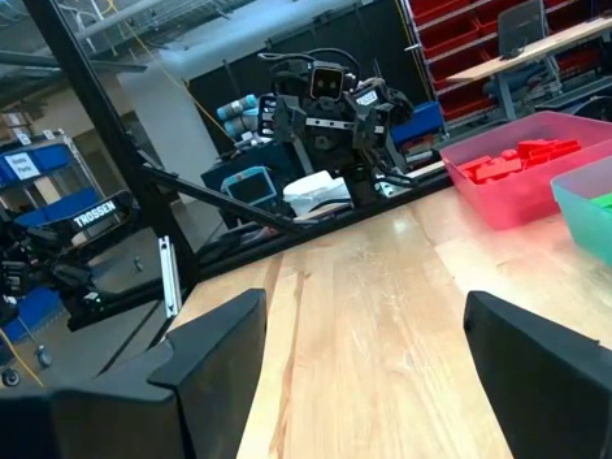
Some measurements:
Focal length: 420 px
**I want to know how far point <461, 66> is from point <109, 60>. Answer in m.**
3.849 m.

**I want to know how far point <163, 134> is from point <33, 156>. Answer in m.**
1.563 m.

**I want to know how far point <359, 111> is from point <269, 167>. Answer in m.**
2.207 m.

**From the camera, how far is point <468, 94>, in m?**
4.042 m.

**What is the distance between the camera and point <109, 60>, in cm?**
486.5 cm.

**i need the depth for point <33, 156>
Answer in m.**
3.760 m.

